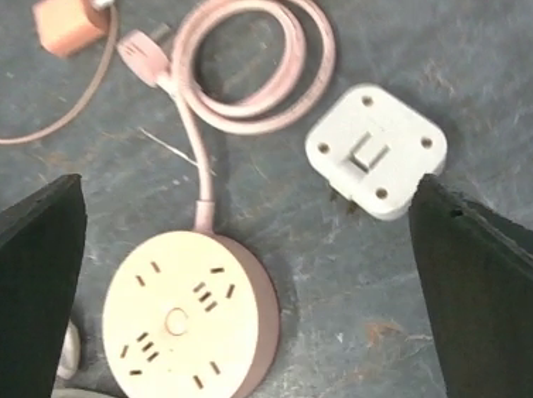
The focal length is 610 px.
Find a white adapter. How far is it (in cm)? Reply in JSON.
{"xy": [375, 144], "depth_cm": 32.1}
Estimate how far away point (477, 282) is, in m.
0.106
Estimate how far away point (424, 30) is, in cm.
35.0
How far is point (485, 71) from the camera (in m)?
0.330
